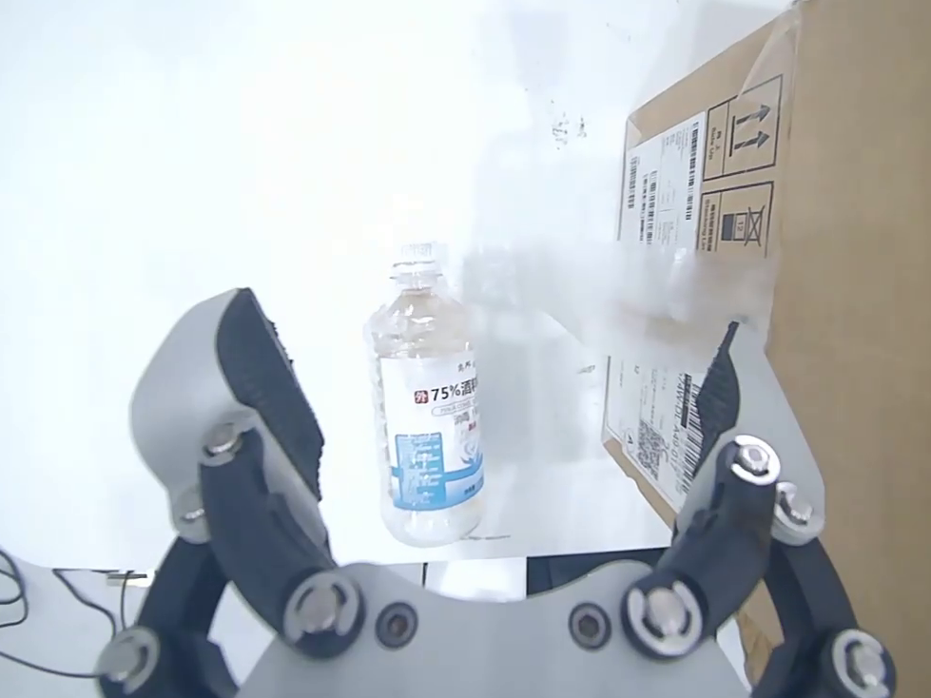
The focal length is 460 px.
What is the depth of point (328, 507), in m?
0.318
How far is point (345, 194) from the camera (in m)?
0.290
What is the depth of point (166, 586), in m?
0.072
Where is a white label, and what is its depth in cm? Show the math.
Position in the image: (436, 458)
Edges: (427, 359), (439, 509)
Apparent size = √((439 − 427)² + (509 − 359)²) = 150 px
True size ≈ 8.8 cm
Depth = focal length × true size / apparent size = 460 × 8.8 / 150 = 27.0 cm
